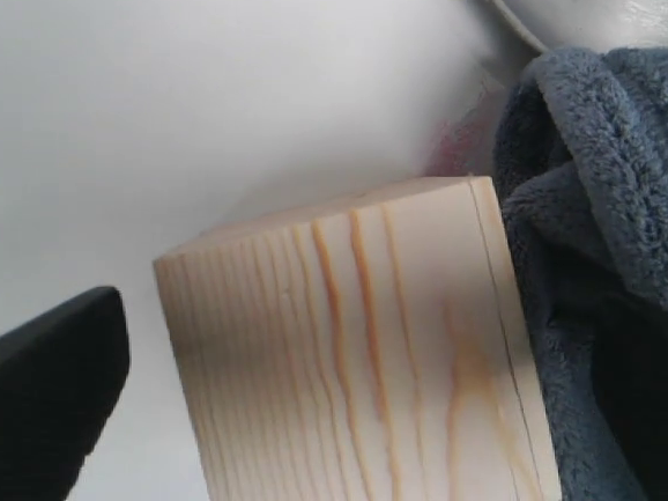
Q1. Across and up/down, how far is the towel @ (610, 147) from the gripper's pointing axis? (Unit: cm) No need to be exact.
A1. right 6, up 4

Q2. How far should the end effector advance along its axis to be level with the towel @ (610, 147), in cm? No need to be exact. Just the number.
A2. 3

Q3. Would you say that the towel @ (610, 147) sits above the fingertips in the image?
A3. yes

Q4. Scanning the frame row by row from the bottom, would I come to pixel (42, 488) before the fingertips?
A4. yes

